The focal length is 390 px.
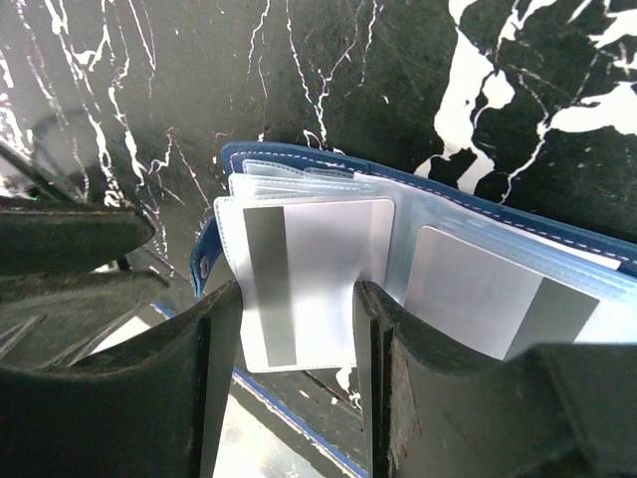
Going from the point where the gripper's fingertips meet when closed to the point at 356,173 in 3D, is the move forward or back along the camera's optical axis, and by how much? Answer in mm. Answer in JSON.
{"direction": "back", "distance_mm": 21}

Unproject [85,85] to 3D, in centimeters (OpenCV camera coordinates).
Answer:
(-12.8, -8.6, 21.2)

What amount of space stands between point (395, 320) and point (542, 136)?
58 mm

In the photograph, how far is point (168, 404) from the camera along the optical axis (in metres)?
0.068

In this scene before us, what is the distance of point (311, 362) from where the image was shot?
17.0 centimetres

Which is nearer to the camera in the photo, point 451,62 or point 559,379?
point 559,379

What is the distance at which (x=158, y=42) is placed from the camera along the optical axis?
159mm

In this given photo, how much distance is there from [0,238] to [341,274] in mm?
110

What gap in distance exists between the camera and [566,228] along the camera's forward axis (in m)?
0.101

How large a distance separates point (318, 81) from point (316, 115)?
11 mm

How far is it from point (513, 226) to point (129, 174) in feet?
0.708

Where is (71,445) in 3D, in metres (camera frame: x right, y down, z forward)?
(-0.029, 0.024, 0.046)

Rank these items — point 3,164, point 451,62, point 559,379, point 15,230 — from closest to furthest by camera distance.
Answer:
point 559,379, point 451,62, point 15,230, point 3,164

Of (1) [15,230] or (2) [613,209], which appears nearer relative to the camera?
(2) [613,209]

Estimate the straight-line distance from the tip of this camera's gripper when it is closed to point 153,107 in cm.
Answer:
11.3

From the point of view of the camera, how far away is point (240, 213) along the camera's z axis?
0.123 m

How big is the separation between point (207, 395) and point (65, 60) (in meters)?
0.212

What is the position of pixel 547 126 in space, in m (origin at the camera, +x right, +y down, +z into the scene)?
(0.055, -0.028, 0.093)

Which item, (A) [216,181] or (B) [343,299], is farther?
(A) [216,181]

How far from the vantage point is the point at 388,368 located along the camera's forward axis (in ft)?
0.278

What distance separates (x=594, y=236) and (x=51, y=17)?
255mm

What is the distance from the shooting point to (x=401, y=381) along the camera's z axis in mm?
74

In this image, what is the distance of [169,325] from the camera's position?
0.096 metres

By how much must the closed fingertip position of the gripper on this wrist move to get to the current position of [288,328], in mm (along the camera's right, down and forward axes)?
(-4, 17, 7)

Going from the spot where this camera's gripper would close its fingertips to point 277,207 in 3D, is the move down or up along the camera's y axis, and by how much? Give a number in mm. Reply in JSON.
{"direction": "up", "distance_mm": 28}

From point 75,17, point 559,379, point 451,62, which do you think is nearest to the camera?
point 559,379

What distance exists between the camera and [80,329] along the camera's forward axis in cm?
12.3
